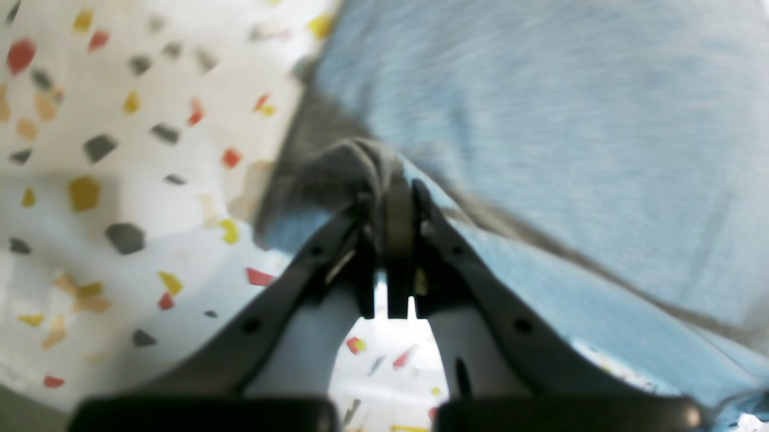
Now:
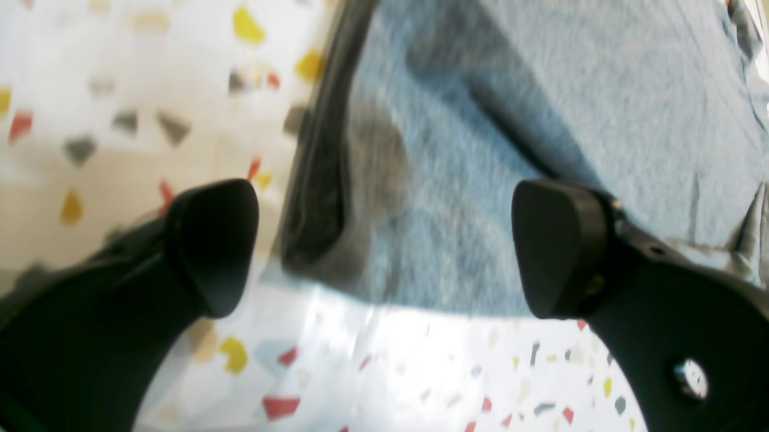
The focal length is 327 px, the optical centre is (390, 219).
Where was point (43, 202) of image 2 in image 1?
[113, 98]
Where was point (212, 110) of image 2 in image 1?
[236, 51]
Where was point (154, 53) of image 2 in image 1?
[200, 1]
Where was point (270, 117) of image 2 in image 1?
[280, 63]
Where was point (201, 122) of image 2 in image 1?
[227, 59]
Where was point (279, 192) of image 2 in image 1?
[280, 123]
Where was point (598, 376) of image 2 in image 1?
hidden
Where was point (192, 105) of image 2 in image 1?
[222, 44]
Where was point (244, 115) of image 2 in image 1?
[260, 58]
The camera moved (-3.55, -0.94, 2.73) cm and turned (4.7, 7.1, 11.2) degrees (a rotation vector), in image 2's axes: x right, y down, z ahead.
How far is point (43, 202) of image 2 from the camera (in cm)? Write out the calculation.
Match in image 1: (113, 98)
Lens distortion: small
With the camera's turn undone = (113, 98) rotated by (-4.7, -7.1, -11.2) degrees = (24, 180)
Parallax in y = 180 − 202 = -22 px
Pixels from centre = 180 − 219 = -39 px
Depth = (focal length × move down − pixels from centre × move ahead) / parallax = (327 × (-0.94) − (-39) × 2.73) / (-22) = (-307.38 − (-106.47)) / (-22) = -200.91 / (-22) = 9.1 cm
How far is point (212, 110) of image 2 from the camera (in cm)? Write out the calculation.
Match in image 1: (236, 51)
Lens distortion: small
With the camera's turn undone = (236, 51) rotated by (-4.7, -7.1, -11.2) degrees = (161, 110)
Parallax in x = 161 − 212 = -51 px
Pixels from centre = 161 − 390 = -229 px
Depth = (focal length × move right − pixels from centre × move ahead) / parallax = (327 × (-3.55) − (-229) × 2.73) / (-51) = (-1160.85 − (-625.17)) / (-51) = -535.68 / (-51) = 10.5 cm
